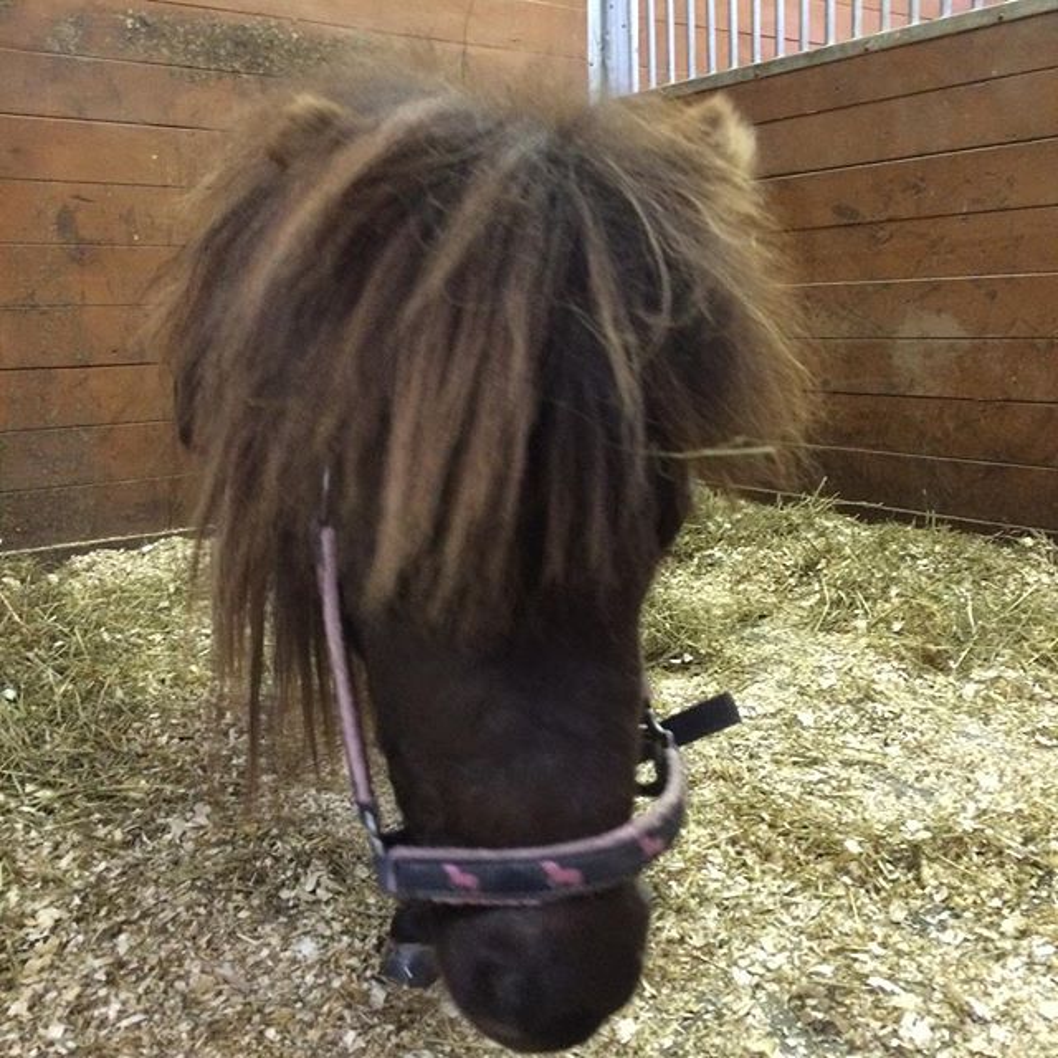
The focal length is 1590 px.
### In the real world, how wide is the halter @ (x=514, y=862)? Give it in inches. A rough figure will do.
Maybe 6 inches.

